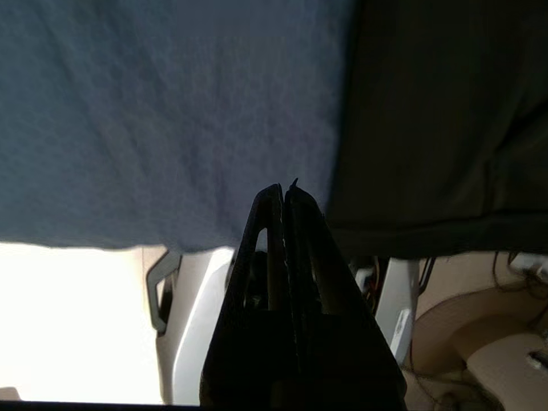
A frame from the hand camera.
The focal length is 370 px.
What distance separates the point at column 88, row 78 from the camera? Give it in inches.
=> About 5.7 inches.
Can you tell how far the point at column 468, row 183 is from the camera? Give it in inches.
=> 8.8 inches, roughly.
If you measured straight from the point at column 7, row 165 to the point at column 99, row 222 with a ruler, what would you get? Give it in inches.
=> roughly 2.1 inches
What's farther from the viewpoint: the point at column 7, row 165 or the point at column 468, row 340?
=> the point at column 468, row 340
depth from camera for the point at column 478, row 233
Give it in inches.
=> I'd estimate 10.2 inches.
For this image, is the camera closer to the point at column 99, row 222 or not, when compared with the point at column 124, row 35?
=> no
